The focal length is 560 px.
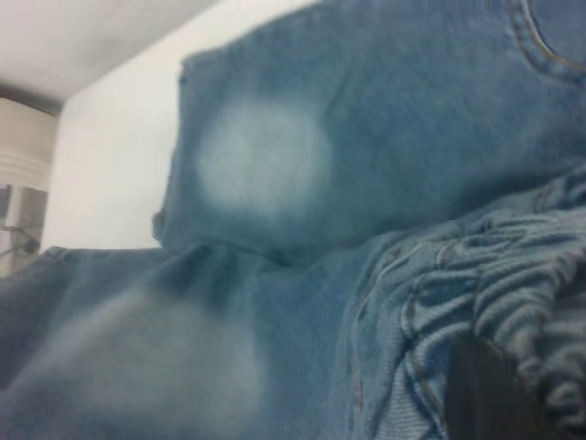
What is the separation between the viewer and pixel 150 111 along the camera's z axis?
669 mm

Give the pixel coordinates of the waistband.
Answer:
(532, 275)

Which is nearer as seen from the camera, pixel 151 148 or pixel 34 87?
pixel 151 148

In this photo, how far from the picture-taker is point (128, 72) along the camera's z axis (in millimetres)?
737

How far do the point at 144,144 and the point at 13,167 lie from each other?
44.4 cm

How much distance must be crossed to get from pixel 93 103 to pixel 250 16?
0.376 metres

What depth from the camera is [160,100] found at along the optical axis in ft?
2.135

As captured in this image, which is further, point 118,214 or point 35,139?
point 35,139

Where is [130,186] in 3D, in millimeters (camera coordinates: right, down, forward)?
(-193, -47, 684)

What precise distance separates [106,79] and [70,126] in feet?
0.451

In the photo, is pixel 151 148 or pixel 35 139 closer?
pixel 151 148

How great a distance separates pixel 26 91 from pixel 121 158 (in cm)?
42.4

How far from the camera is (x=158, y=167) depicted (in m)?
0.629

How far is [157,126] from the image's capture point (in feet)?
2.129

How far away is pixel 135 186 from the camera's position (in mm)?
675

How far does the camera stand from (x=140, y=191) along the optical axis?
0.662 meters

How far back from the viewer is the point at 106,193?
73.9 centimetres

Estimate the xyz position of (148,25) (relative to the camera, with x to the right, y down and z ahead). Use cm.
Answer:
(-17.8, -25.5, 71.7)
